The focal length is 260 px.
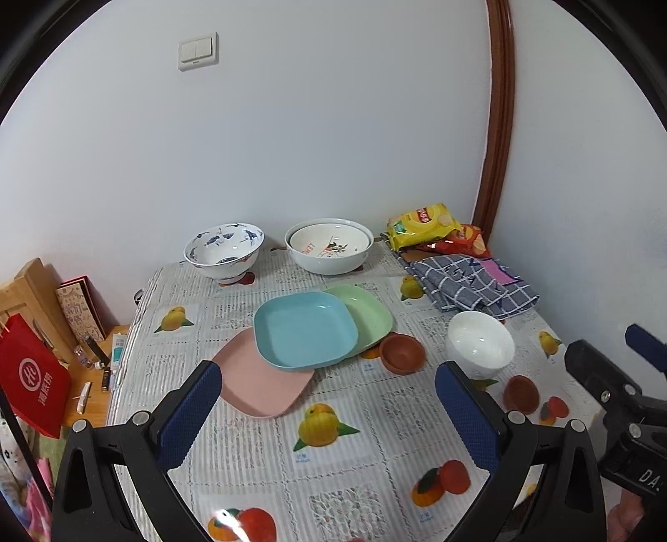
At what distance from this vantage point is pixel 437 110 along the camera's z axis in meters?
0.512

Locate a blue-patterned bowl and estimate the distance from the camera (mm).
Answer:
(225, 250), 579 mm

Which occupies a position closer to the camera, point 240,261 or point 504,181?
point 240,261

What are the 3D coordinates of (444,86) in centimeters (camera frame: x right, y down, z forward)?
(30.7, -54.1, 46.7)

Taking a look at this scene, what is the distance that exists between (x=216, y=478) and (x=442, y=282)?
0.492 meters

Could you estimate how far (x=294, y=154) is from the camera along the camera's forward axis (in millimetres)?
528

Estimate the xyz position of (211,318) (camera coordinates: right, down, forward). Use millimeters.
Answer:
(-220, 53, 444)

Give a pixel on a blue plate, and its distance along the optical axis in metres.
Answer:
(304, 331), 0.385 metres

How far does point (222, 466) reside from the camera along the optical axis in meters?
0.244

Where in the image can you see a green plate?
(367,312)

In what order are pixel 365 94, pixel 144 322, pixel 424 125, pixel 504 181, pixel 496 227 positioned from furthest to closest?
pixel 496 227 → pixel 504 181 → pixel 424 125 → pixel 365 94 → pixel 144 322

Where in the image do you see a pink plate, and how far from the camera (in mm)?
[260,385], 342 mm

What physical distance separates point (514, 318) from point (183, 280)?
75.6 centimetres

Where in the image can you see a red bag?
(31, 387)

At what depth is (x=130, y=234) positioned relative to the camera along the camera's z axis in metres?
0.516

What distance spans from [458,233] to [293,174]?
1.465 ft

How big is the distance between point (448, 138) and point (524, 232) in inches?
13.86

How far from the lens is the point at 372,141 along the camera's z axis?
545 mm

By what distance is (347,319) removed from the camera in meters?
0.379

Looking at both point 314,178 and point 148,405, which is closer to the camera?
point 148,405

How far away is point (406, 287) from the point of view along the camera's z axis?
526 mm

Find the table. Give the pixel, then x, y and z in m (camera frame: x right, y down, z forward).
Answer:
(333, 458), at (0.006, 0.206, 0.265)

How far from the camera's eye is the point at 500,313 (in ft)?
1.452
